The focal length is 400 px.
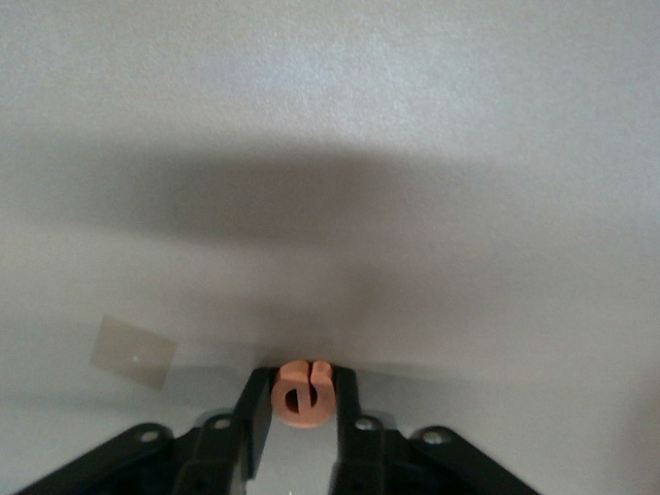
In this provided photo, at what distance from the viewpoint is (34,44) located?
5.02 inches

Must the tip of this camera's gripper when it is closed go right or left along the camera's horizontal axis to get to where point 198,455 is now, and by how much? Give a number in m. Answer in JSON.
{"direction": "left", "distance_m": 0.024}

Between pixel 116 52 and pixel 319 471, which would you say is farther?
pixel 319 471

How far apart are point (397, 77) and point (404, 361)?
103mm

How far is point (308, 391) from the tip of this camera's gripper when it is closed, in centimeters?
1.6

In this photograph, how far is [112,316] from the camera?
15.2 centimetres

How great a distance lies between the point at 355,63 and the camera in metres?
0.13

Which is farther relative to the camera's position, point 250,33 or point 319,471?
point 319,471

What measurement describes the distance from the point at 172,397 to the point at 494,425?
13.2cm

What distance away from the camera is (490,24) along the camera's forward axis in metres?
0.12

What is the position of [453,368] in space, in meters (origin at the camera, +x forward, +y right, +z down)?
(0.156, 0.047, 0.047)

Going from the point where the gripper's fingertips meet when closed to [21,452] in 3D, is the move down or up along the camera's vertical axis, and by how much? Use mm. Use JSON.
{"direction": "down", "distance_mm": 26}

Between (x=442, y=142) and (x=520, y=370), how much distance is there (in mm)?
94

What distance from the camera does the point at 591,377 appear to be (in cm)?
15.7

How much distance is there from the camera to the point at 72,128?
13.4 cm

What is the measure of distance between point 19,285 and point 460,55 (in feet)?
0.58

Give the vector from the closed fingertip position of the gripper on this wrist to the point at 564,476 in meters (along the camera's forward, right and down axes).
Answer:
(0.005, 0.110, 0.038)

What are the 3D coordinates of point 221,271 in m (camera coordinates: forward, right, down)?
(0.147, -0.041, 0.008)

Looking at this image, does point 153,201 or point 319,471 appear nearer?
point 153,201

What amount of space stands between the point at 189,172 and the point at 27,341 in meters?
0.10

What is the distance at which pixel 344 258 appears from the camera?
0.14 metres

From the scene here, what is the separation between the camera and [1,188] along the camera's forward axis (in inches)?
5.49

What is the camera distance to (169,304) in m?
0.15

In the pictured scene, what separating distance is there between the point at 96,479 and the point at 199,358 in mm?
63

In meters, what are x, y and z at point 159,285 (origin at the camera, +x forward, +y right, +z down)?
(0.148, -0.065, 0.013)
